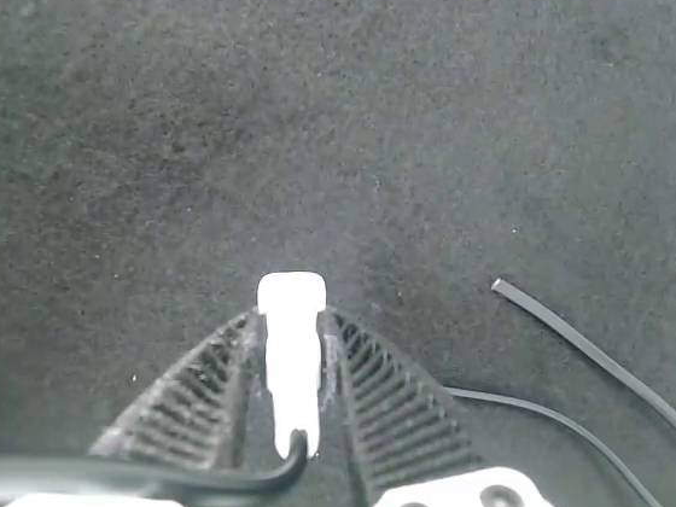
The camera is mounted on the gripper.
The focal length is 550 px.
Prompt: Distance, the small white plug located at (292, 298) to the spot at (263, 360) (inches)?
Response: roughly 0.7 inches

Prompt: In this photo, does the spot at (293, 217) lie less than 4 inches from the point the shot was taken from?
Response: no

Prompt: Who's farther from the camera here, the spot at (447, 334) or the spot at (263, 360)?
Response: the spot at (447, 334)

